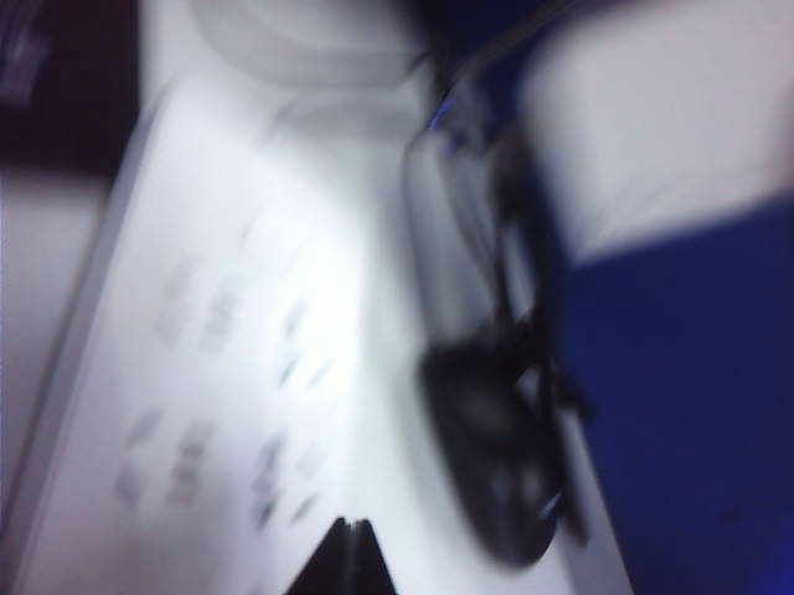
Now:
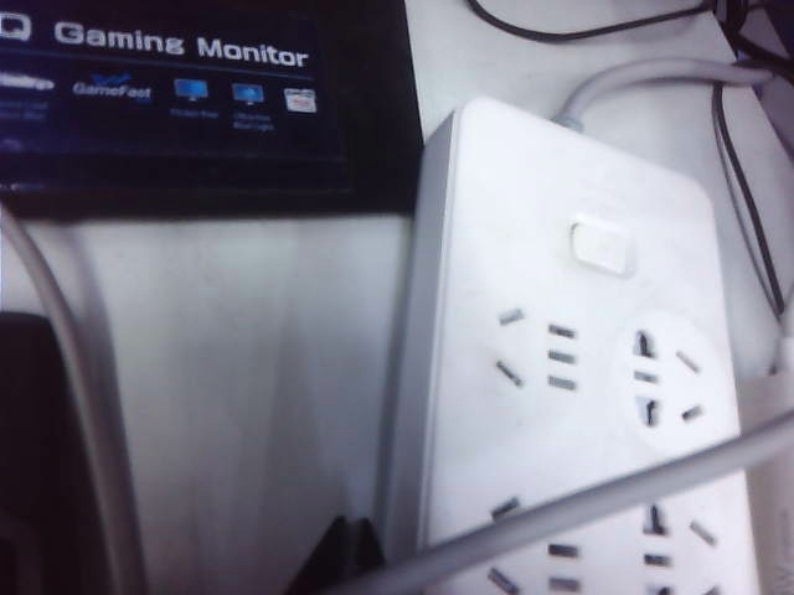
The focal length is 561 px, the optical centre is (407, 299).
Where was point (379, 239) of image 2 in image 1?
[85, 224]
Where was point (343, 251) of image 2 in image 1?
[45, 230]
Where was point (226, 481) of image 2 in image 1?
out of view
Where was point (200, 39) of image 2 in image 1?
out of view
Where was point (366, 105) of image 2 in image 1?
[83, 102]
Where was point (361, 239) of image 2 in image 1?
[66, 222]
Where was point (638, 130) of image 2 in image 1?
[337, 165]
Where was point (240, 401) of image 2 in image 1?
out of view
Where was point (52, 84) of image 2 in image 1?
out of view
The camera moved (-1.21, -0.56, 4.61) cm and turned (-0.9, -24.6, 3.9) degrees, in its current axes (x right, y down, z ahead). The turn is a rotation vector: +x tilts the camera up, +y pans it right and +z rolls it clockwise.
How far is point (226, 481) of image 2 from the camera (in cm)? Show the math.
Same point in image 1: out of view, so can't triangulate
Estimated depth ≈ 12.8 cm
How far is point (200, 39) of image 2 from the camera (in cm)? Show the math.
Same point in image 1: out of view, so can't triangulate
Estimated depth ≈ 15.7 cm
